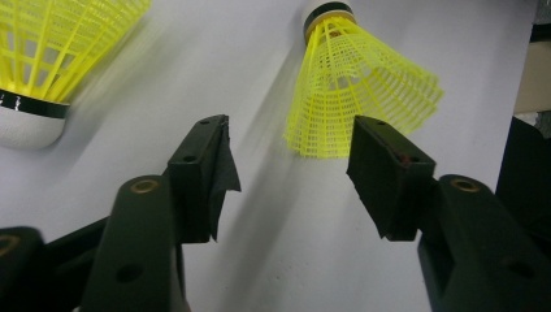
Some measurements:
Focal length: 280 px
Operator: How far away does the point at (x=229, y=165) sit from the point where this was shot in meters? Reply in plain English.
Robot: Relative to the camera, the point at (x=229, y=165) sits at a depth of 0.103 meters.
Operator: Tell me the distance between the camera and the point at (x=272, y=169). [meters] Reply in plain English.
Robot: The image puts the point at (x=272, y=169) at a depth of 0.141 meters.
Operator: Which is further off, the point at (x=204, y=24) or the point at (x=60, y=59)? Reply in plain English.
Robot: Between the point at (x=204, y=24) and the point at (x=60, y=59), the greater distance from the camera belongs to the point at (x=204, y=24).
Operator: Depth to the point at (x=329, y=130), please. [meters] Reply in plain English.
Robot: The point at (x=329, y=130) appears at a camera distance of 0.147 meters.
Operator: How much distance separates the camera from the point at (x=390, y=107) in meters? Reply in plain English.
Robot: From where the picture was taken, the point at (x=390, y=107) is about 0.138 meters away.
Operator: Has the point at (x=276, y=242) got more than 0.07 meters of space between it and the camera?
Robot: Yes
